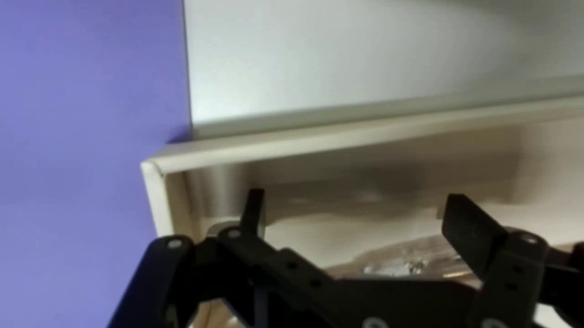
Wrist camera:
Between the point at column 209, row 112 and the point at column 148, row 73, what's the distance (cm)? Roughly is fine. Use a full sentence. The point at column 209, row 112 and the point at column 148, row 73 sit about 3 centimeters from each other.
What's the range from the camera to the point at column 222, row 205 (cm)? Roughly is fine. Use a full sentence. Looking through the camera, the point at column 222, row 205 is about 16 centimeters away.
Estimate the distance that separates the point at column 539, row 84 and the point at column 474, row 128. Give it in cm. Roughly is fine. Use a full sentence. The Euclidean distance from the point at column 539, row 84 to the point at column 474, row 128 measures 4 centimeters.
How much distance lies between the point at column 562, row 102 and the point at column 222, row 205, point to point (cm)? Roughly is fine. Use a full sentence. The 3D distance between the point at column 562, row 102 and the point at column 222, row 205 comes to 17 centimeters.
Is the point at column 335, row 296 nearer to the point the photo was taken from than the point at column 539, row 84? yes
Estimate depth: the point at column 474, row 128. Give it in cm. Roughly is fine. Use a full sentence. Relative to the camera, the point at column 474, row 128 sits at a depth of 15 centimeters.
